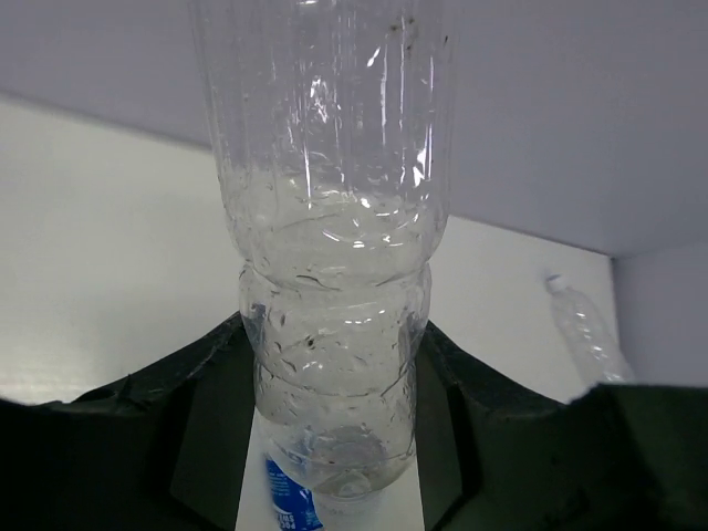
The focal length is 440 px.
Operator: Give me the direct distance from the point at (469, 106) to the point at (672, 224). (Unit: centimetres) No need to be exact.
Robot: about 46 cm
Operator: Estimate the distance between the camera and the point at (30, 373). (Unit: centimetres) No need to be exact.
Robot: about 37 cm
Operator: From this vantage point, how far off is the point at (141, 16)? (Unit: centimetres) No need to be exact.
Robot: about 31 cm
